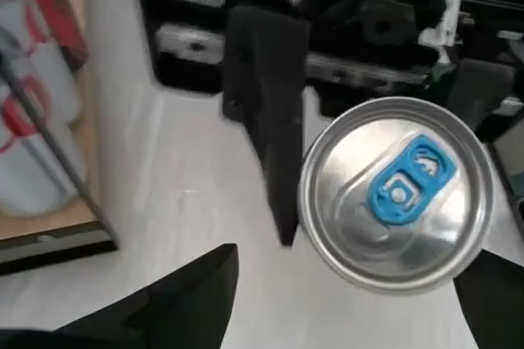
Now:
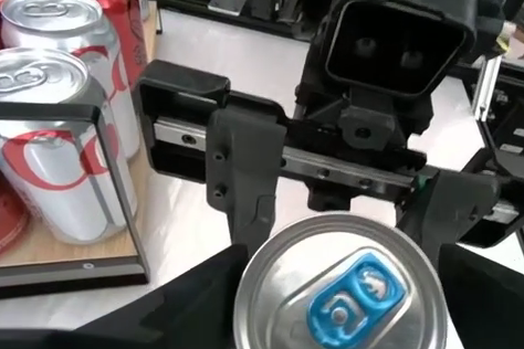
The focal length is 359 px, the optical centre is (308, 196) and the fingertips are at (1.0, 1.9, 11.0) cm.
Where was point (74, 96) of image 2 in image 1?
out of view
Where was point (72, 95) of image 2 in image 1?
out of view
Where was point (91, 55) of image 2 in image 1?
out of view
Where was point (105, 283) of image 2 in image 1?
[69, 255]
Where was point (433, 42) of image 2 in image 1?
out of view
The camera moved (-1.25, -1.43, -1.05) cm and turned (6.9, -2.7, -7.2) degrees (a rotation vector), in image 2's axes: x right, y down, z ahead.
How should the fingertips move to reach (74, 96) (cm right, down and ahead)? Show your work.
Match in image 1: out of view, so can't triangulate
Depth by eye ≈ 18.1 cm
Right of the camera = (x - centre x) × depth / focal length = (74 - 308) × 18.1 / 359 = -11.8 cm
Down from the camera = (y - centre y) × depth / focal length = (96 - 196) × 18.1 / 359 = -5.0 cm
Offset = (right, down, depth) - fingertips = (-11.8, -5.0, 18.1) - (1.0, 1.9, 11.0) = (-12.8, -6.9, 7.1) cm
Between the fingers? no
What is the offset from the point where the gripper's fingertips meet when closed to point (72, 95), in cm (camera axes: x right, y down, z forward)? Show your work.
Match in image 1: out of view, so can't triangulate
Depth by eye ≈ 18.1 cm
Right of the camera = (x - centre x) × depth / focal length = (72 - 308) × 18.1 / 359 = -11.9 cm
Down from the camera = (y - centre y) × depth / focal length = (95 - 196) × 18.1 / 359 = -5.1 cm
Offset = (right, down, depth) - fingertips = (-11.9, -5.1, 18.1) - (1.0, 1.9, 11.0) = (-12.9, -7.0, 7.1) cm
Between the fingers? no
